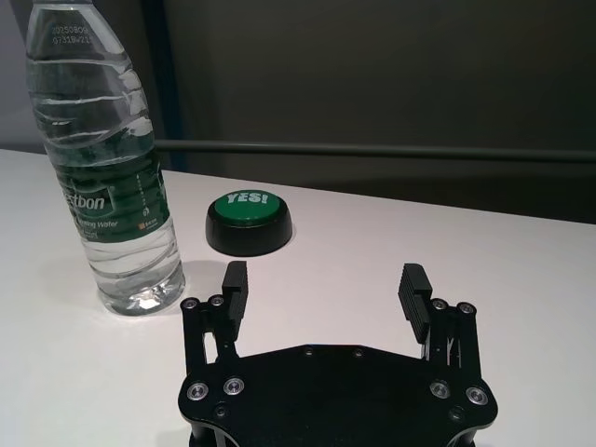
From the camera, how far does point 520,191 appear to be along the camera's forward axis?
86.2cm

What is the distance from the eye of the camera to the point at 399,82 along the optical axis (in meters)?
0.819

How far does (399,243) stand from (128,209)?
0.261 metres

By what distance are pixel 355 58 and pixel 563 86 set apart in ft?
1.440

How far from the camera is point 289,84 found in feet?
2.857

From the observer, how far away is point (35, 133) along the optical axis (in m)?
0.622

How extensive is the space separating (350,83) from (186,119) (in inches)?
17.16

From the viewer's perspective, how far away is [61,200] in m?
0.476

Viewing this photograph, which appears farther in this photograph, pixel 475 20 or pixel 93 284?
pixel 475 20

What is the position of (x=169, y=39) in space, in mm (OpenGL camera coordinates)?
(-311, 449, -880)

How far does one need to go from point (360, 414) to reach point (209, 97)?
94.0 centimetres

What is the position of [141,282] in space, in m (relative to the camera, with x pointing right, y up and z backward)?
(-0.118, -0.043, -0.276)

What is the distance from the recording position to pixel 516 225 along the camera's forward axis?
40.9 cm

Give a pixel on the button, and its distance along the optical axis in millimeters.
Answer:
[249,222], 355 millimeters

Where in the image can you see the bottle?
(108, 168)

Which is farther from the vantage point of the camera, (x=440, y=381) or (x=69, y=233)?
(x=69, y=233)

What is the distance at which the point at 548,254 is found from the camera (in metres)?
0.358

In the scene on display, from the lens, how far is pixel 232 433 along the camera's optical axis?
0.095m

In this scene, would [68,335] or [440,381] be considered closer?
[440,381]
